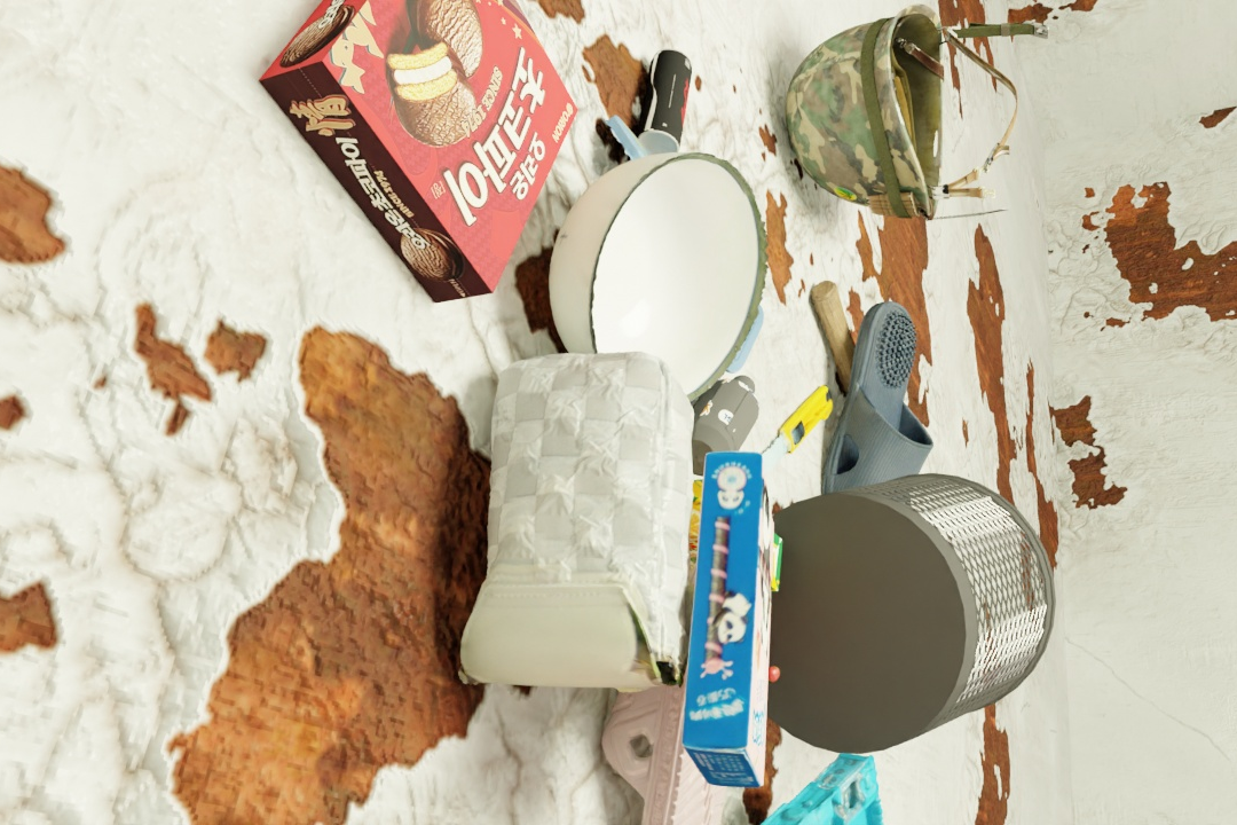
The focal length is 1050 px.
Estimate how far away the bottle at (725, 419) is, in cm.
78.0
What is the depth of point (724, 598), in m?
0.529
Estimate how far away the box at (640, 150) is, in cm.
76.0
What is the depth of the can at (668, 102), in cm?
76.0
